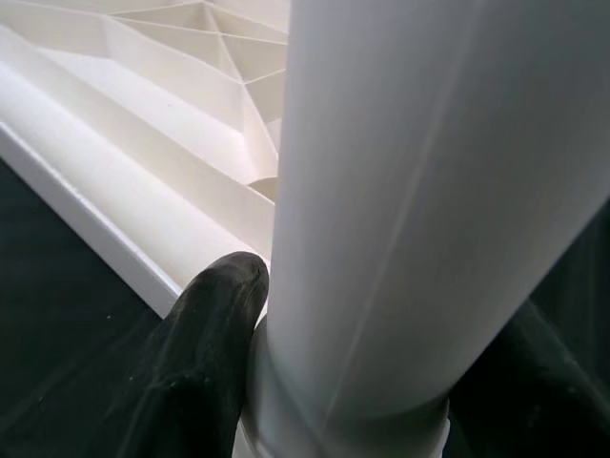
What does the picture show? A close-up of a smooth white cylindrical leg between dark gripper fingers, with the ribbed underside of a white panel behind it on a dark surface.
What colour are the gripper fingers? Black
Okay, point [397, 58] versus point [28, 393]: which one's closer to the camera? Closer: point [397, 58]
